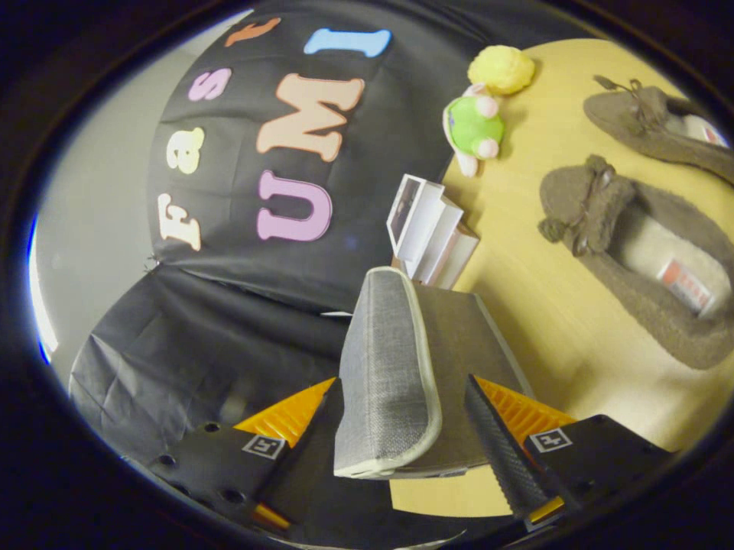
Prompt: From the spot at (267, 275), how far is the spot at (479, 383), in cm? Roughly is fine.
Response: 113 cm

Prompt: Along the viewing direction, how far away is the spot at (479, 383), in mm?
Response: 122 mm

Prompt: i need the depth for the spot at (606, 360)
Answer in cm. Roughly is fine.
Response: 13 cm

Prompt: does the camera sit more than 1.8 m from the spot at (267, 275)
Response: no

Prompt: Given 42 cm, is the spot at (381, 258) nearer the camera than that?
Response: no

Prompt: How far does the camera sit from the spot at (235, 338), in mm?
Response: 876 mm

